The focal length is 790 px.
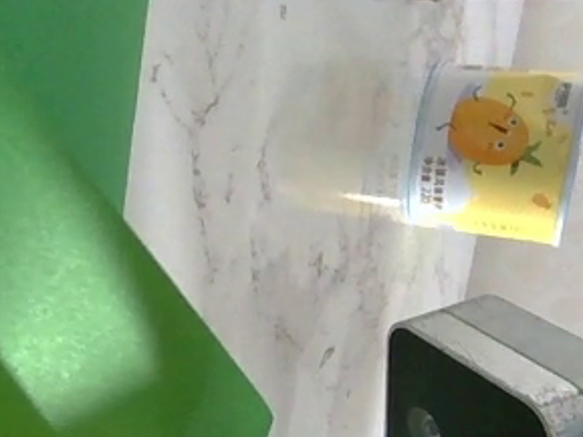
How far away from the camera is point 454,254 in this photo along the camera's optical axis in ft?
1.81

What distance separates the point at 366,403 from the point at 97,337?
27.8cm

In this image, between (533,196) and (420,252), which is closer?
(533,196)

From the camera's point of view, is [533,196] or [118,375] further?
[533,196]

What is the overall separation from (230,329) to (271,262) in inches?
1.00

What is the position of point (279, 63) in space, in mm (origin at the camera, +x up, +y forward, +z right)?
(35, 184, -3)

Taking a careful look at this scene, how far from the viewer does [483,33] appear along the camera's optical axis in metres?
0.49

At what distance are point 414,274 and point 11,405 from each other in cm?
34.7

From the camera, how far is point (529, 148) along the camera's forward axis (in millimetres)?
335

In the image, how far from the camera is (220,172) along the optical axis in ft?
0.53

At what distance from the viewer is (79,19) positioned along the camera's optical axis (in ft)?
0.33

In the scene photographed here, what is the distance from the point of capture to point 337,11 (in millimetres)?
219

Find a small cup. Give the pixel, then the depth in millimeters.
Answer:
[501, 154], 339 millimeters

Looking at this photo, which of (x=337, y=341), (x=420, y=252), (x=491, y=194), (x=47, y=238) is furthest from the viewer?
(x=420, y=252)

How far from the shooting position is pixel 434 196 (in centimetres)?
35.5

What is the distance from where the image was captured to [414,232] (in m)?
0.39

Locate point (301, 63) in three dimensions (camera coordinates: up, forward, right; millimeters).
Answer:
(37, 197, 2)
